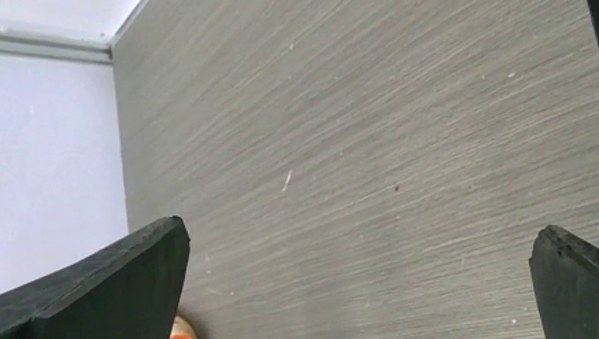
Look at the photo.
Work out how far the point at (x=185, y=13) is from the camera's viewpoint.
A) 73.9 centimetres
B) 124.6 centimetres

A)

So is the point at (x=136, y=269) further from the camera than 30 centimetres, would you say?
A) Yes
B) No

B)

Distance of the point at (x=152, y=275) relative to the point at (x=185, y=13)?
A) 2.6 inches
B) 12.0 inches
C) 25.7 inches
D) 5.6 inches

C)

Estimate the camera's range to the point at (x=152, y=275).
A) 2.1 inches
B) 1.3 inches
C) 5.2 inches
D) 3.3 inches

C)

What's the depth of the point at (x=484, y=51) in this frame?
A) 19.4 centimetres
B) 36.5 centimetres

B)

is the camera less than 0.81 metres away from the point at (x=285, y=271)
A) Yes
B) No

A)

